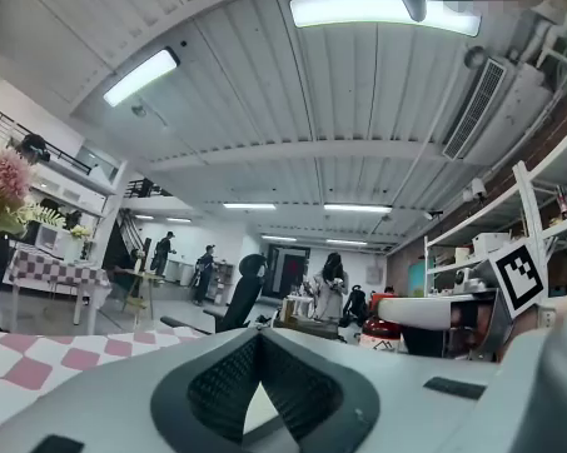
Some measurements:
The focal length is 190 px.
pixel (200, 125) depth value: 2.42 metres.
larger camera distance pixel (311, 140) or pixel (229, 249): Pixel (229, 249).
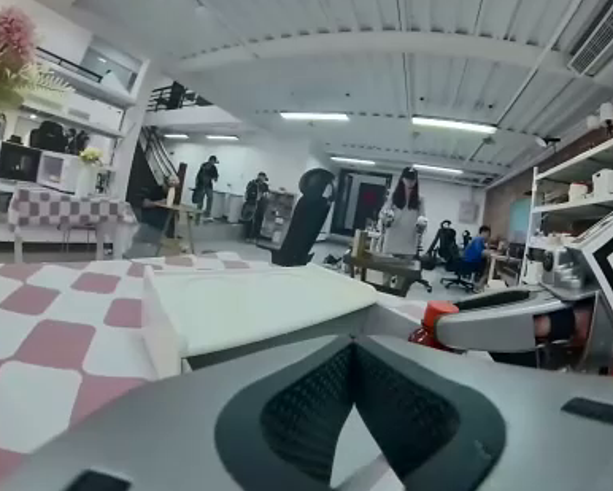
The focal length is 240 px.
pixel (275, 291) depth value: 0.28 metres.
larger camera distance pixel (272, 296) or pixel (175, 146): Pixel (175, 146).
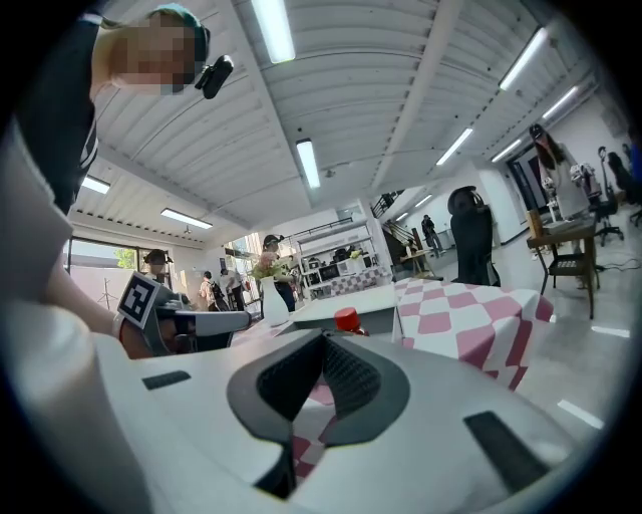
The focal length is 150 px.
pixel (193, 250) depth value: 4.13 metres.
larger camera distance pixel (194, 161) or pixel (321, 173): Pixel (321, 173).
